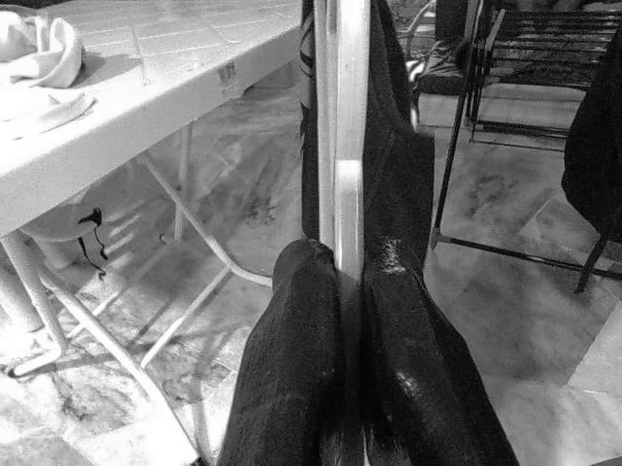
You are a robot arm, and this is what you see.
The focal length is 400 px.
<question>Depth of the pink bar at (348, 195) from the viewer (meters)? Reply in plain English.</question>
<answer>0.079 metres from the camera.</answer>
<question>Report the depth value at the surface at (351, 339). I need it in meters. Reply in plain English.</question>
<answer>Roughly 0.072 metres from the viewpoint.</answer>
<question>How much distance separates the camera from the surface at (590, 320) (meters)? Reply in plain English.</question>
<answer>I'd say 0.964 metres.</answer>
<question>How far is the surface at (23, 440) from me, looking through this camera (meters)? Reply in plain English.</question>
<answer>Close to 0.867 metres.</answer>
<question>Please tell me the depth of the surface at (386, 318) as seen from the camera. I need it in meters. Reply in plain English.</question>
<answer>It's roughly 0.063 metres from the lens.</answer>
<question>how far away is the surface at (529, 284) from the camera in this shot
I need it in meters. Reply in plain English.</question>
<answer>1.066 metres or so.</answer>
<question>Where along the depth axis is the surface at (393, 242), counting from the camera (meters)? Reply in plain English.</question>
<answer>About 0.084 metres.</answer>
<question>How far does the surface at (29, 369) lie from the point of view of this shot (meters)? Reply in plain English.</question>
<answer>The surface at (29, 369) sits about 0.972 metres away.</answer>
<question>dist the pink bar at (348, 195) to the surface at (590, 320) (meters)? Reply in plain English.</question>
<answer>Around 1.133 metres, point to point.</answer>
